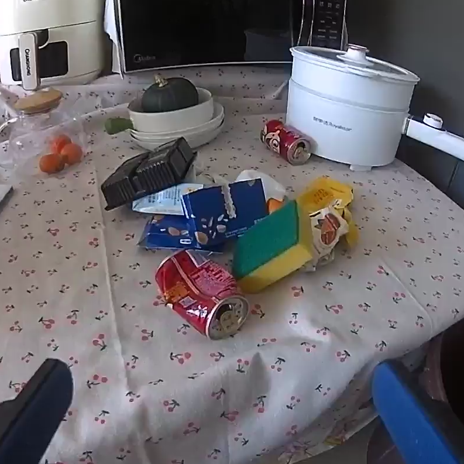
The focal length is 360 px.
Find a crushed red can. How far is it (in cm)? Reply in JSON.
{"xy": [196, 287], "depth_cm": 33.2}
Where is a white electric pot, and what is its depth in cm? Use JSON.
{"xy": [349, 100], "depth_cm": 49.0}
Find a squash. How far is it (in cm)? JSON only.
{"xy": [170, 95], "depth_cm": 55.3}
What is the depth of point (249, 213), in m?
0.39
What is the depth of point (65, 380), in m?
0.10
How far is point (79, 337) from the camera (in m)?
0.32
